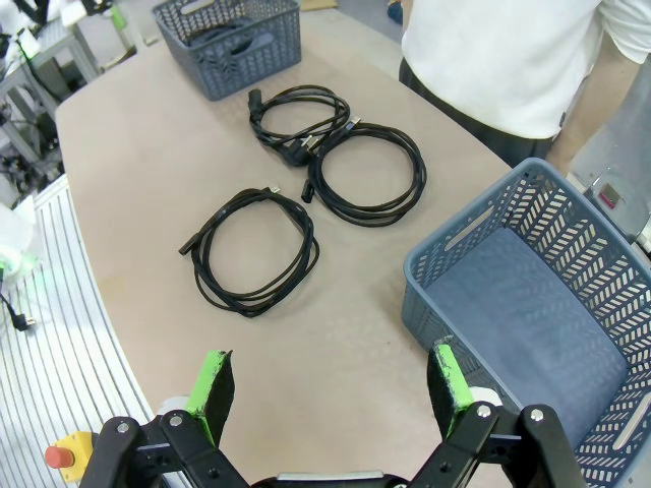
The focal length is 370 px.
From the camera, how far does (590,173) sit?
1.48 metres

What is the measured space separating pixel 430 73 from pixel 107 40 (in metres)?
2.62

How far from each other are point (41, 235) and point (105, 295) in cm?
45.4

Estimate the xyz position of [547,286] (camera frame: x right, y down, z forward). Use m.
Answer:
(0.283, 0.044, 0.412)

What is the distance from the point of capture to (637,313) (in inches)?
12.34

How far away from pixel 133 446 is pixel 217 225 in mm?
420

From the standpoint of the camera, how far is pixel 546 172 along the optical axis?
350 millimetres

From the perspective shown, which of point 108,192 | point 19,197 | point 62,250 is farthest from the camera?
point 19,197

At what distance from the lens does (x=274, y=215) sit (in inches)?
19.29

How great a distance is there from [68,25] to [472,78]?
173.3 cm

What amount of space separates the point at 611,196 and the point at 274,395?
127.9 cm

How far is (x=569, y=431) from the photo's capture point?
32.7cm

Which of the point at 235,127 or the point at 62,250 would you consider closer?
the point at 235,127

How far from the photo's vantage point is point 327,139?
1.720 ft

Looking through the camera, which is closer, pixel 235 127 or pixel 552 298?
pixel 552 298

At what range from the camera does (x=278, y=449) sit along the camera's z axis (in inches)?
13.97

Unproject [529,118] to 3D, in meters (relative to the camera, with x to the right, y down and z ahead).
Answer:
(0.324, -0.213, 0.499)

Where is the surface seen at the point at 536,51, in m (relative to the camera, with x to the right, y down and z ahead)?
(0.292, -0.279, 0.399)

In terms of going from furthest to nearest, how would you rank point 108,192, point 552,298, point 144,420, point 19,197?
point 19,197, point 108,192, point 144,420, point 552,298

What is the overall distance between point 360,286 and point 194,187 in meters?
0.29

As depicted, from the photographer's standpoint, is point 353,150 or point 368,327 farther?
point 353,150

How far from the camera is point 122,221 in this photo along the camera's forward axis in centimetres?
50.8

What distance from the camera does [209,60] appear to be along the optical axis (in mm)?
533
